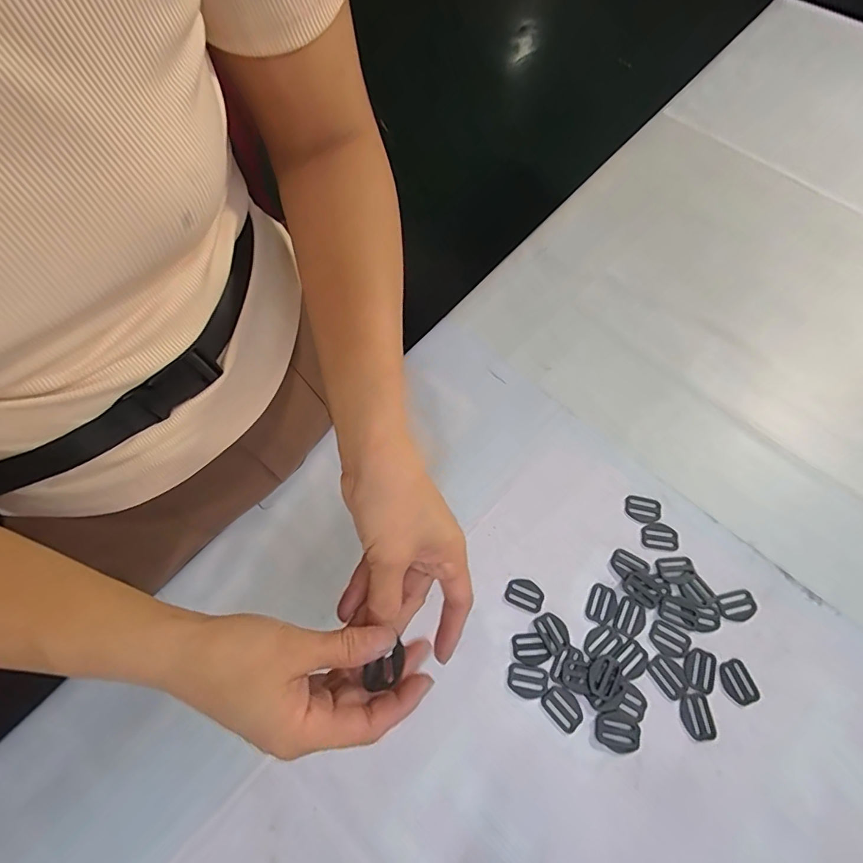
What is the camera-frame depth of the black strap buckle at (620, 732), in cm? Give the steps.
Edges: (594, 732), (640, 732)
True size across the view ≈ 3.6 cm
Size in the image = 640 − 594 = 46 px
Focal length ≈ 470 px
Depth = focal length × true size ÷ size in the image = 470 × 3.6 ÷ 46 = 36.8 cm
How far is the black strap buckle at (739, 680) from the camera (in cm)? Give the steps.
Edges: (725, 661), (749, 705)
True size across the view ≈ 4.1 cm
Size in the image = √((749 − 725)² + (705 − 661)²) = 50 px
Depth = focal length × true size ÷ size in the image = 470 × 4.1 ÷ 50 = 38.5 cm
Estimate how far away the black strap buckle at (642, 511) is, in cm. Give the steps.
Edges: (624, 509), (661, 509)
True size across the view ≈ 3.5 cm
Size in the image = 661 − 624 = 37 px
Depth = focal length × true size ÷ size in the image = 470 × 3.5 ÷ 37 = 44.5 cm
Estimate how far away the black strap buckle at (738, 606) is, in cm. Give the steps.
Edges: (716, 605), (757, 605)
True size across the view ≈ 3.5 cm
Size in the image = 757 − 716 = 41 px
Depth = focal length × true size ÷ size in the image = 470 × 3.5 ÷ 41 = 40.1 cm
